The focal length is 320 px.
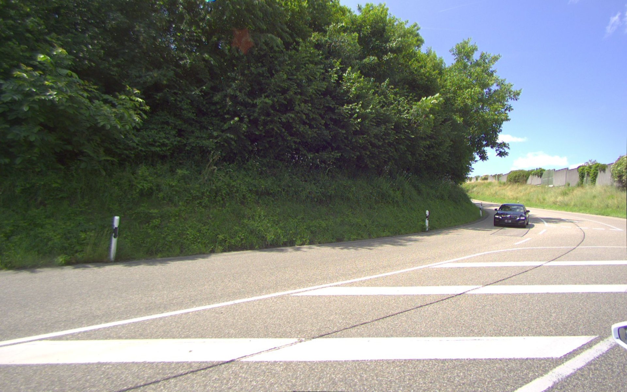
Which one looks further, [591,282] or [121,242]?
[121,242]

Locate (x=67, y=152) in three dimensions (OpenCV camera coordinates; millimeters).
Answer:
(-7815, -1393, 10127)

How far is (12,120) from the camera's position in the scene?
30.1ft

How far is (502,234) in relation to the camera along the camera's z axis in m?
15.1

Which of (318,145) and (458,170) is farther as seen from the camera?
(458,170)

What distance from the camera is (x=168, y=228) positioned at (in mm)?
9459

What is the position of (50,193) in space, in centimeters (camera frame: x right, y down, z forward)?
(-712, -12, 862)

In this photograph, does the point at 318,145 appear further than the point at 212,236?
Yes

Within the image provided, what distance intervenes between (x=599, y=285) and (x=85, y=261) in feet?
34.9

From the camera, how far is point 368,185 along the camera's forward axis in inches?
661

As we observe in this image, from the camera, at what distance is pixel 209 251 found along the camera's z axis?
9.17m

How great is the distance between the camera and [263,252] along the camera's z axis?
30.5ft

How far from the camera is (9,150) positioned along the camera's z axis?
27.2 ft

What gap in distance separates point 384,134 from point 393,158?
109 inches

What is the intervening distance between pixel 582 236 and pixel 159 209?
17365 mm

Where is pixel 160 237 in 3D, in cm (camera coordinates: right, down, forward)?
(-444, 108, 915)

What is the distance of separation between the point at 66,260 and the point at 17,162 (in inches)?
134

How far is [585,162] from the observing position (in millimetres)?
55133

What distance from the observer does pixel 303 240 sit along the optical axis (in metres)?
11.6

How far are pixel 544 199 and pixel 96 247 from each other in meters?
68.5

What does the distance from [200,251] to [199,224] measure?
130cm

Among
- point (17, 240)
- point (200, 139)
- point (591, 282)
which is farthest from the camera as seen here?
point (200, 139)

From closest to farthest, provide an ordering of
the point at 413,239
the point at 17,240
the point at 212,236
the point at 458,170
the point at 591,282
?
the point at 591,282 < the point at 17,240 < the point at 212,236 < the point at 413,239 < the point at 458,170
